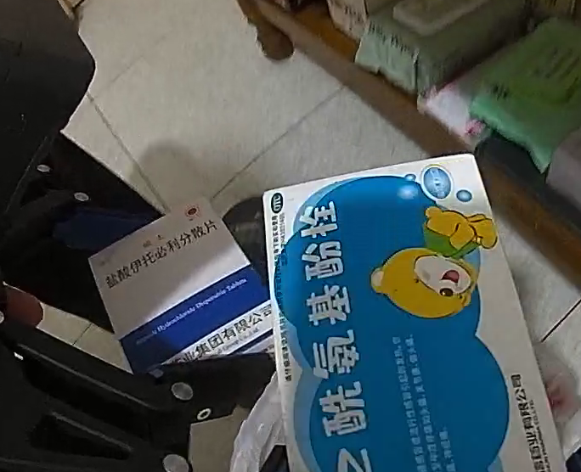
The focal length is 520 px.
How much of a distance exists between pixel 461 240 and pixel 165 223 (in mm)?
143

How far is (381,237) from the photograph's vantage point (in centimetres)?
12.6

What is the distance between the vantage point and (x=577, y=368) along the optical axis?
0.515m

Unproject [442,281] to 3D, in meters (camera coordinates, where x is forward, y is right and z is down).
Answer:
(0.115, 0.035, 0.010)

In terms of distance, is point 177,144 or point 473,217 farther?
point 177,144

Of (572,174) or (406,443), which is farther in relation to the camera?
(572,174)

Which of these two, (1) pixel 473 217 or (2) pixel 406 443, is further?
(1) pixel 473 217

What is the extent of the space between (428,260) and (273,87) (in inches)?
31.76

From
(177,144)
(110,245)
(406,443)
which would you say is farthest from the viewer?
(177,144)

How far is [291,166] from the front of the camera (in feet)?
2.573

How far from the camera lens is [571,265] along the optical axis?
434 millimetres

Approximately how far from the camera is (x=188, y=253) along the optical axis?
21.1 cm

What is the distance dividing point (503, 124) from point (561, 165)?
69 mm

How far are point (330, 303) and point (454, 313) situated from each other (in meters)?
0.028

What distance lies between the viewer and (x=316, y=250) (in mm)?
128

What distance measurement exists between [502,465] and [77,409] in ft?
0.374

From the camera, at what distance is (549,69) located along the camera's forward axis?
43.1 cm

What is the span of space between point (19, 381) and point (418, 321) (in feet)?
0.336

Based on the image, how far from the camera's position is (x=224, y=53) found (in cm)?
97.7

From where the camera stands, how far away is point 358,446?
0.326 feet

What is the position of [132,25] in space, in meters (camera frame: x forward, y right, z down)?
(1.178, -0.413, -0.520)

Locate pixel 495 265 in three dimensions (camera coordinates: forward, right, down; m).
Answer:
(0.115, 0.047, 0.006)

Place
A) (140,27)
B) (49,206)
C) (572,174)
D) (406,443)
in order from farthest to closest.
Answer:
(140,27)
(572,174)
(49,206)
(406,443)
